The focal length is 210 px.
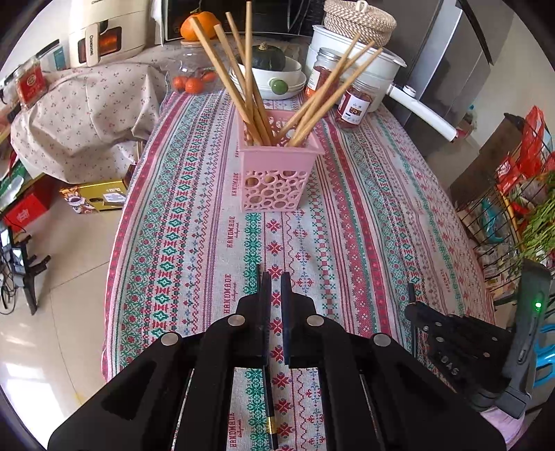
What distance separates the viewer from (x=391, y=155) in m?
0.395

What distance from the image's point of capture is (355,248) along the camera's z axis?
264mm

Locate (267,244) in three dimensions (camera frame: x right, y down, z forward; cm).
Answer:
(-1.1, 2.1, 24.7)

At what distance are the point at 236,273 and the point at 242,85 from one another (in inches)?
7.90

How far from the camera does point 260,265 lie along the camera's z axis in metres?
0.233

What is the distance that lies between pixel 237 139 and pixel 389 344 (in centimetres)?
34.4

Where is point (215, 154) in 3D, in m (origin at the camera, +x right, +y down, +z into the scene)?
(-0.095, -0.111, 0.306)

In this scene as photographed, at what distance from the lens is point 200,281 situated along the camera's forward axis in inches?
8.28

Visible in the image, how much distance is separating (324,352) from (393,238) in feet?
0.892

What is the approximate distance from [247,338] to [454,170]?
69.83 inches

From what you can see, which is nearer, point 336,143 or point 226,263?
point 226,263

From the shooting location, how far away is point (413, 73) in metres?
0.434

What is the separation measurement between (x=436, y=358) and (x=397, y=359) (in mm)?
112

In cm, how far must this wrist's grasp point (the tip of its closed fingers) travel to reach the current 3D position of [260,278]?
9.9

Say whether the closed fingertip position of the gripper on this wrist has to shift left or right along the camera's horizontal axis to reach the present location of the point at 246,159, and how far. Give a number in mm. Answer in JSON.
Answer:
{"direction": "left", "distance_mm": 28}

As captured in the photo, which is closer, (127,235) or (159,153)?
(127,235)

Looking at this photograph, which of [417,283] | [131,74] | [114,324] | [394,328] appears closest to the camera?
[114,324]

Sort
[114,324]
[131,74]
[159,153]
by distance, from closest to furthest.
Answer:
1. [114,324]
2. [159,153]
3. [131,74]

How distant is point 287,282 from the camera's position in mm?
115

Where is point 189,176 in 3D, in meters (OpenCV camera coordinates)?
(-0.123, -0.071, 0.279)

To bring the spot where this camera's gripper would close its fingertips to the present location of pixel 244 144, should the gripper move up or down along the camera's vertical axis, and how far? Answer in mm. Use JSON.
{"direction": "up", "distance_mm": 107}

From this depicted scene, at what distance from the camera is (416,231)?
0.298 m

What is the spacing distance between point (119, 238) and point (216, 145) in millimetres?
203

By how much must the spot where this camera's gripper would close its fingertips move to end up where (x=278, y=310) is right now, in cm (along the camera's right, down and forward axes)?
(0.1, 5.2, 7.8)

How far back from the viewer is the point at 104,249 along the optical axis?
49.7 centimetres

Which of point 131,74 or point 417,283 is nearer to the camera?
point 417,283

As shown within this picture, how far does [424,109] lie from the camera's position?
37.9 centimetres
